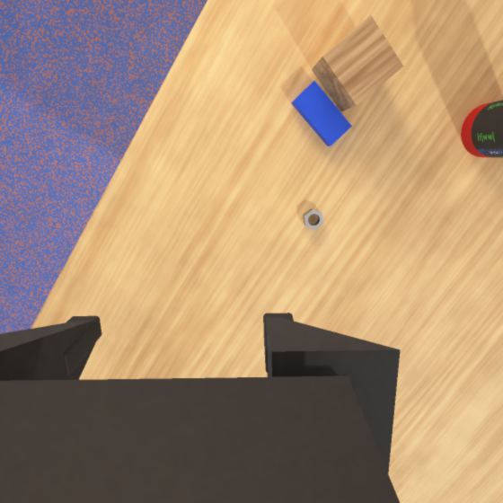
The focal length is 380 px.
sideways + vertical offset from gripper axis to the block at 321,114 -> 78 mm right, 82 mm up.
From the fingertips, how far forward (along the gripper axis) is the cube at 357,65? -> 185 mm.
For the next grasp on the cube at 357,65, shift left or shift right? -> Right.
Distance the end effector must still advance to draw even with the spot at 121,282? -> 216 mm.
